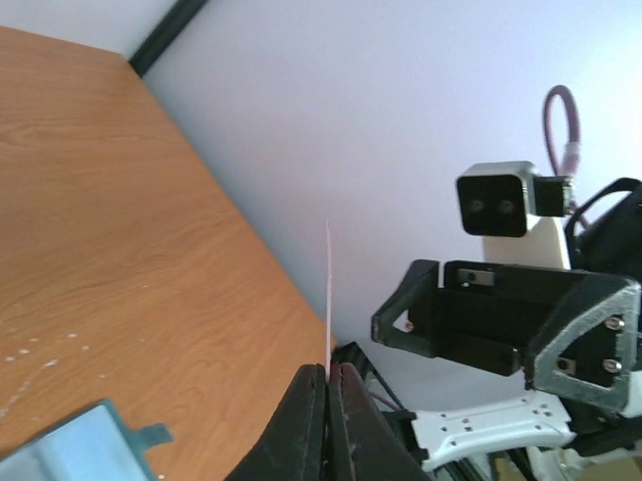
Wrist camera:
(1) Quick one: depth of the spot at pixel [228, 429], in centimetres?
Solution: 47.6 cm.
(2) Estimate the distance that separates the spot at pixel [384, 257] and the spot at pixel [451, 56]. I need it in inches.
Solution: 14.7 in.
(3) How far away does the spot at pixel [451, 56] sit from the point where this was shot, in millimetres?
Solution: 669 mm.
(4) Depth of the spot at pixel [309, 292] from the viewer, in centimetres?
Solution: 84.6 cm.
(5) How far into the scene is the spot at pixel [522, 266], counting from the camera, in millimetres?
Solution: 240 mm.
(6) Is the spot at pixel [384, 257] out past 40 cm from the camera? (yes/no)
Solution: Yes.
